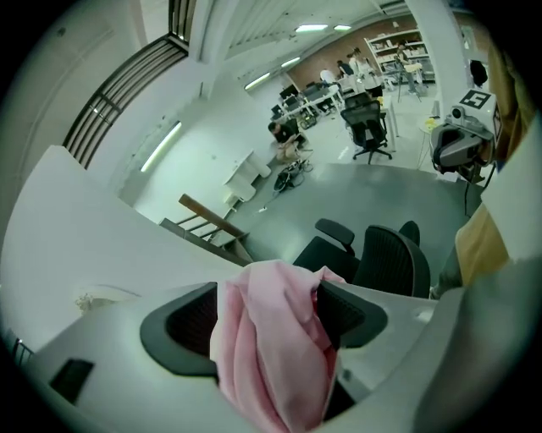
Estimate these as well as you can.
How far is the spot at pixel 292,196 from where the picture was taken?
7.5 feet
How long would a straight line from the spot at pixel 195,267 to the spot at pixel 204,115 be?
11.7 feet
So how far away from us is the spot at pixel 204,115 in this picture?
8.0 feet
What's the distance from my viewpoint to the spot at pixel 212,199?
10.6 feet
Give the depth of the spot at pixel 195,267 relative to the camera.
2.1 feet
Looking at this photo, is the spot at pixel 183,164 or the spot at pixel 164,283 farther from where the picture was taken?
the spot at pixel 183,164
